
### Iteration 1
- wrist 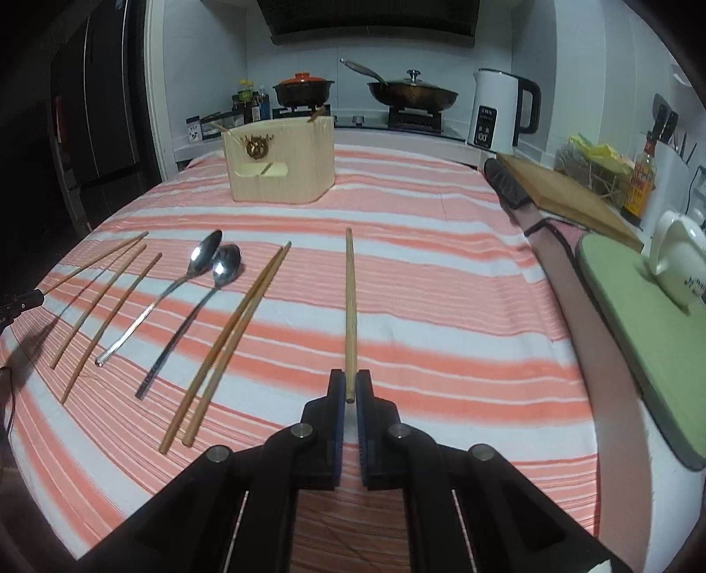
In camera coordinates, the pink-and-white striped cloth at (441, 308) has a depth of 8.8 in.

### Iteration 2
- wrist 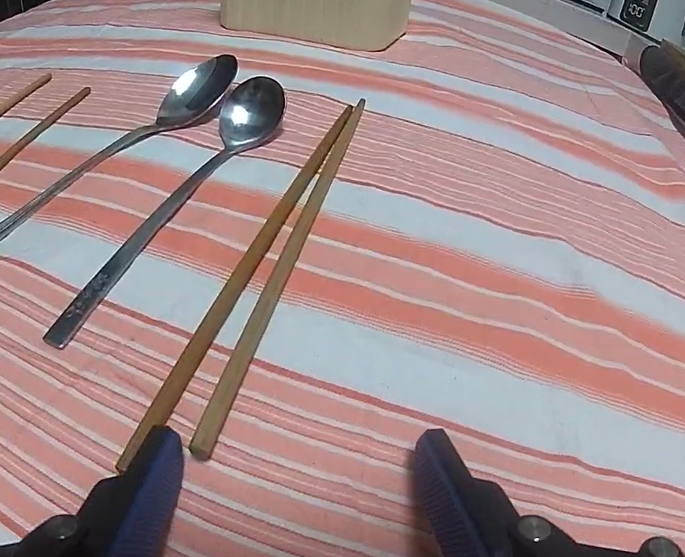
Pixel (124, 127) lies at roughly 9.2 in from the camera.

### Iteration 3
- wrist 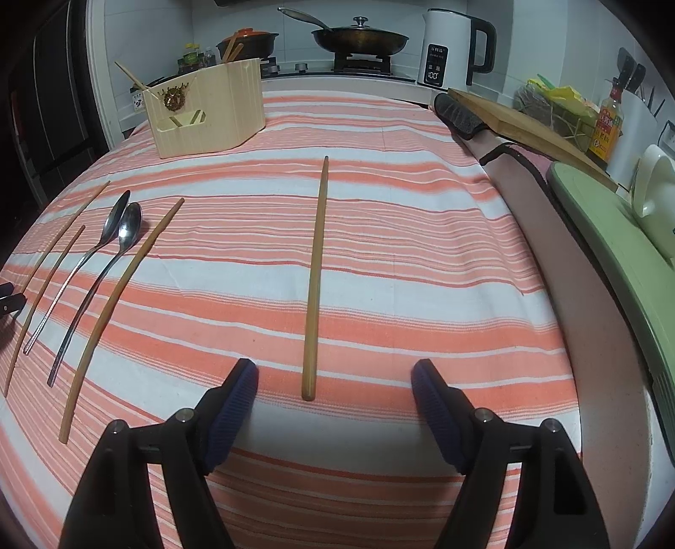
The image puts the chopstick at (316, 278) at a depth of 6.0 in.
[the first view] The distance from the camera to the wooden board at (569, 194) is 11.6 in.
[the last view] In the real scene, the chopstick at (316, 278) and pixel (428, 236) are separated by 3.4 in, point to point.

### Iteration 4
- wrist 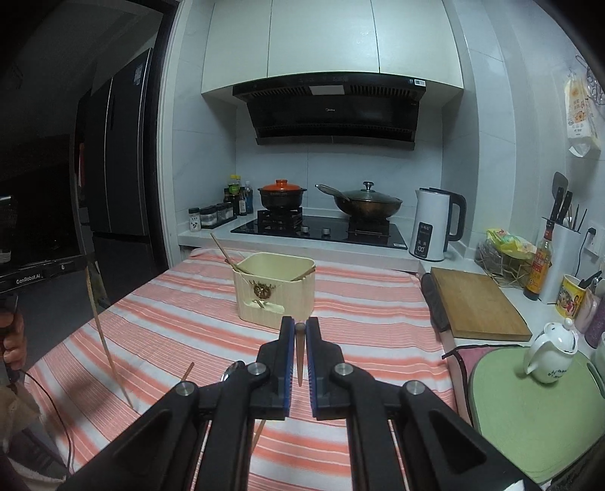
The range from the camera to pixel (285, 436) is 10.1 in.
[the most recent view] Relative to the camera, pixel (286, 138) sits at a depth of 49.1 in.

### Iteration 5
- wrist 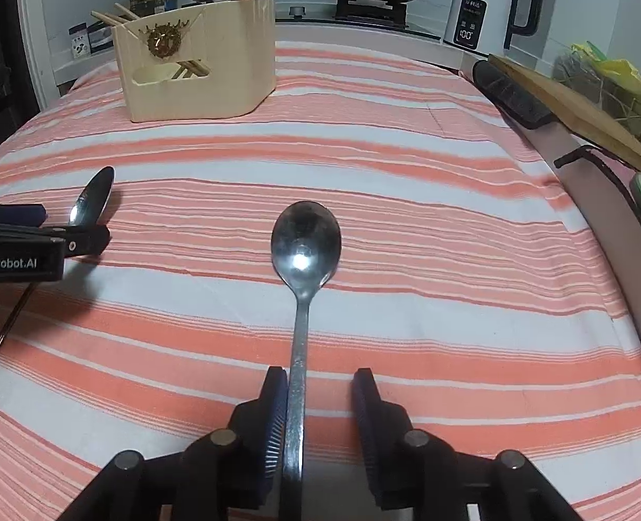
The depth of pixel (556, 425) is 4.2 in.
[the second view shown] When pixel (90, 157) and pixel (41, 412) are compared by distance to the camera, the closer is pixel (41, 412).
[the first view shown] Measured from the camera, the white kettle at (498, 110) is 18.5 in away.
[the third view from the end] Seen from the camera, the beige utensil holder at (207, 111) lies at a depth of 10.1 in.
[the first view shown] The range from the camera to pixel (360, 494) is 4.7 in.
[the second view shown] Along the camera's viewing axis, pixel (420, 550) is 4.1 in out.
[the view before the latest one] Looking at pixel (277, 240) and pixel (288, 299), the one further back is pixel (277, 240).
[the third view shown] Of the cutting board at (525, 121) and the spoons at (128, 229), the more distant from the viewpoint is the cutting board.
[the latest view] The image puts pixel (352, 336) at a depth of 5.5 in.
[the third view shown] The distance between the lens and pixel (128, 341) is 4.7 in.
